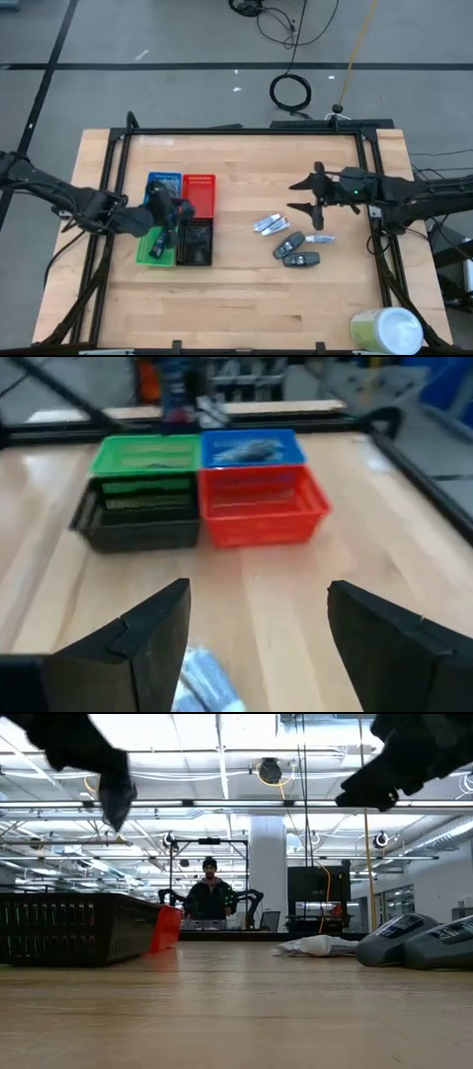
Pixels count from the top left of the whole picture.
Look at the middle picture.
Question: Which lies at a shorter distance from the camera: pixel (x=443, y=614) or the blue tray near (x=252, y=450)? Tell me briefly.
Answer: That's pixel (x=443, y=614).

Question: As seen in the photo, which lies farther from the camera: pixel (x=79, y=527) or pixel (x=447, y=420)? Tell me briefly.
Answer: Pixel (x=447, y=420) is the more distant one.

Question: Please determine how far apart the blue tray near (x=252, y=450) and pixel (x=257, y=521) are. Tell me briefly.
Answer: Estimated: 6.2in.

